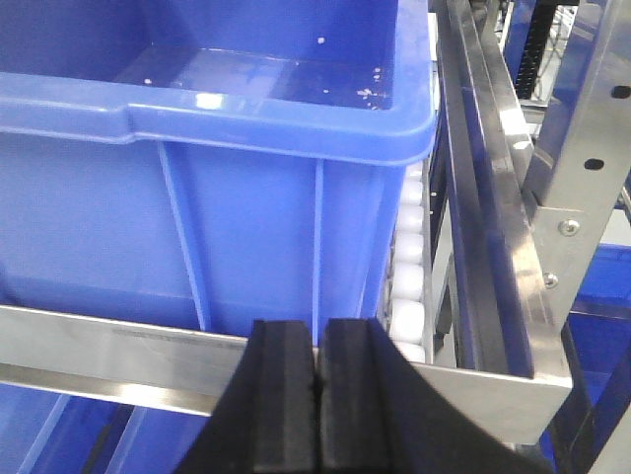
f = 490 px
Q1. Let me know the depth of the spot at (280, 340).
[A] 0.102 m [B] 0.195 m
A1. [A]

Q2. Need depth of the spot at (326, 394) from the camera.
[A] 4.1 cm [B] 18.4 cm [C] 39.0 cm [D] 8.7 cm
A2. [D]

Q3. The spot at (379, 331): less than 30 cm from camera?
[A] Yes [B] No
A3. [A]

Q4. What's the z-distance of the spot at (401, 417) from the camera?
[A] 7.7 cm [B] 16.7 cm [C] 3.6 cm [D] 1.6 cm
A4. [A]

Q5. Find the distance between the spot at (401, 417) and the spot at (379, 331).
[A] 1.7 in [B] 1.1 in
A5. [B]

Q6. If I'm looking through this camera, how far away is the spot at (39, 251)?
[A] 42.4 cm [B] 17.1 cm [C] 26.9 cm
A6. [C]

